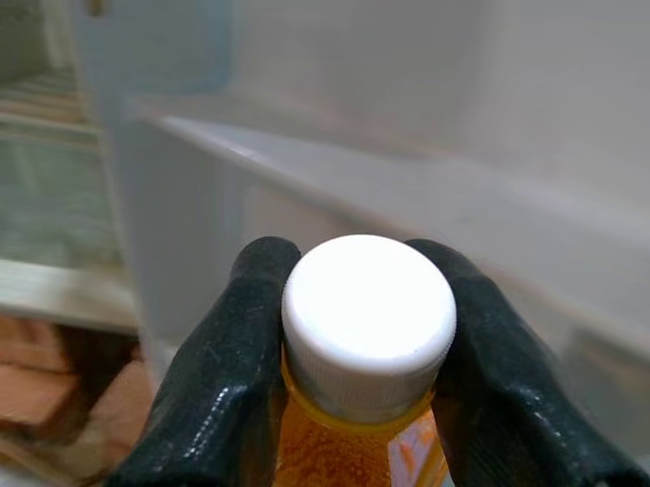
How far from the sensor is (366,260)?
72 millimetres

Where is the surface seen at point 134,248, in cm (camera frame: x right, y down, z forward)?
(-13.6, 0.7, 29.3)

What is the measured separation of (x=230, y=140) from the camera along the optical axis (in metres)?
0.212

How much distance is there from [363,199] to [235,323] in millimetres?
118

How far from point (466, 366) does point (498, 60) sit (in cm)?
15.7

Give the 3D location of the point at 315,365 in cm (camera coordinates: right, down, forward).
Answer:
(-0.1, 1.9, 6.3)

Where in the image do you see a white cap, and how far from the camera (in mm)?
[368,309], 64 mm

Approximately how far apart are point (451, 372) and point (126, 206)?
26.0 centimetres

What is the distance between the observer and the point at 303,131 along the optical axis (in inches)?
8.77

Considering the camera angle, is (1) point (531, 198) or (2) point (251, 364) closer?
(2) point (251, 364)

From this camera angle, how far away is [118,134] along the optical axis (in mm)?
244

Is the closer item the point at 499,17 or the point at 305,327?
the point at 305,327

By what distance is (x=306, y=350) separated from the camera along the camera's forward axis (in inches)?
2.45

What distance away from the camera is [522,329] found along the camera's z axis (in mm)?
64

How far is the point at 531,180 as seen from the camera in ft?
0.603

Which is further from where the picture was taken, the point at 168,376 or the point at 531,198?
the point at 531,198

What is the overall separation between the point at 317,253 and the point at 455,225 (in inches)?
4.06

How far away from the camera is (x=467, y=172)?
197 millimetres
